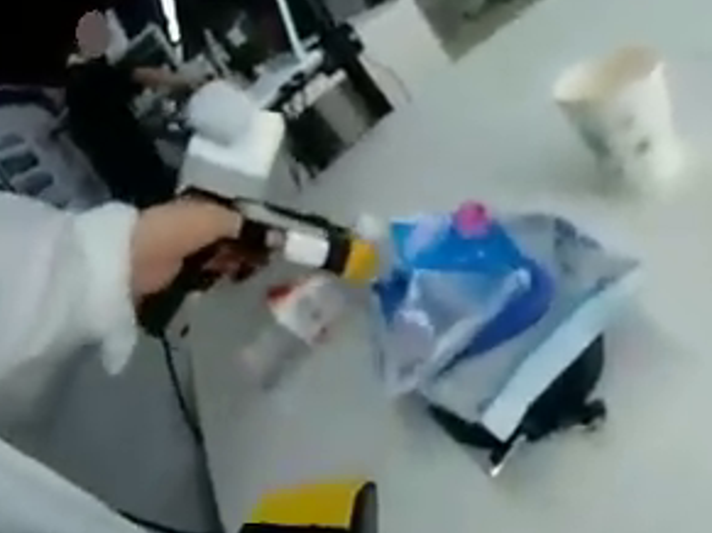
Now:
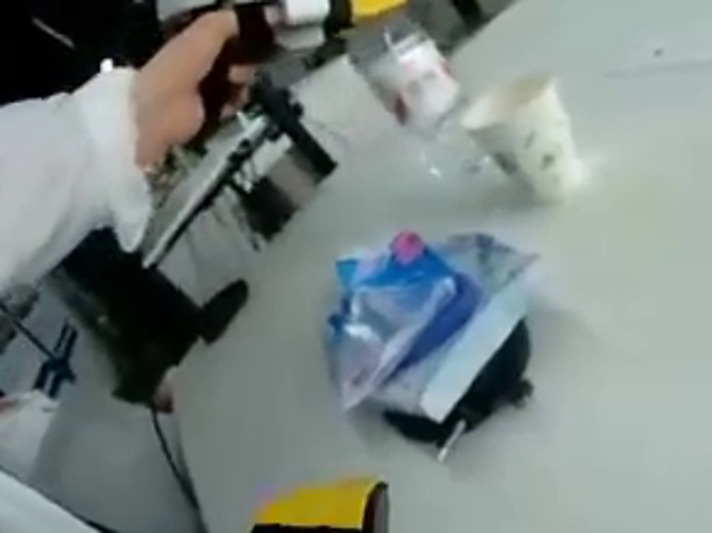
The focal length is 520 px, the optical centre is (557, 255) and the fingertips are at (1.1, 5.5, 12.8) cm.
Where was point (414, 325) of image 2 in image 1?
[476, 318]
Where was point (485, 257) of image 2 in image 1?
[562, 245]
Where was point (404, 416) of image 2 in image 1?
[456, 419]
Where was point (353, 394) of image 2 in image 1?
[399, 384]
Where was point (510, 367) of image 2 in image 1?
[580, 379]
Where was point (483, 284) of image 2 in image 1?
[561, 282]
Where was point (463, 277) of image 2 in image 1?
[538, 270]
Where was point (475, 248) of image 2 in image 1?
[552, 232]
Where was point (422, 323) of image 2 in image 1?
[485, 317]
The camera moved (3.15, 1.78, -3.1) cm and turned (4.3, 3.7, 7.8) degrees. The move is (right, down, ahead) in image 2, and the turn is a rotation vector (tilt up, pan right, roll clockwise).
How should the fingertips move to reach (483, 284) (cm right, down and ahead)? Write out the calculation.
Same point in image 1: (561, 282)
Lens distortion: small
Corrected for the turn = (561, 282) rotated by (-4.3, -3.7, -7.8) degrees = (534, 323)
Disparity in x = 534 - 483 = 51 px
Pixels from centre = 534 - 557 = -23 px
Depth = (focal length × move right - pixels from centre × move ahead) / disparity = (520 × 3.15 - (-23) × (-3.1)) / 51 = (1638 - 71.3) / 51 = 1566.7 / 51 = 30.7 cm
Right of the camera = (x - centre x) × depth / focal length = (483 - 557) × 30.7 / 520 = -4.4 cm
Down from the camera = (y - centre y) × depth / focal length = (284 - 255) × 30.7 / 520 = 1.7 cm
From the fingertips = (right, down, depth) - fingertips = (-4.4, 1.7, 30.7) - (1.1, 5.5, 12.8) = (-5.5, -3.8, 17.9) cm
Would closing now pinch that exact spot? no
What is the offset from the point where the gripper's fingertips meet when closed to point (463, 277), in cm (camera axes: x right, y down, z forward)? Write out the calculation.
Same point in image 1: (538, 270)
Lens distortion: small
Corrected for the turn = (538, 270) rotated by (-4.3, -3.7, -7.8) degrees = (509, 314)
Disparity in x = 509 - 463 = 46 px
Pixels from centre = 509 - 557 = -48 px
Depth = (focal length × move right - pixels from centre × move ahead) / disparity = (520 × 3.15 - (-48) × (-3.1)) / 46 = (1638 - 148.8) / 46 = 1489.2 / 46 = 32.4 cm
Right of the camera = (x - centre x) × depth / focal length = (463 - 557) × 32.4 / 520 = -5.9 cm
Down from the camera = (y - centre y) × depth / focal length = (277 - 255) × 32.4 / 520 = 1.4 cm
From the fingertips = (right, down, depth) - fingertips = (-5.9, 1.4, 32.4) - (1.1, 5.5, 12.8) = (-7.0, -4.1, 19.6) cm
Would closing now pinch that exact spot? no
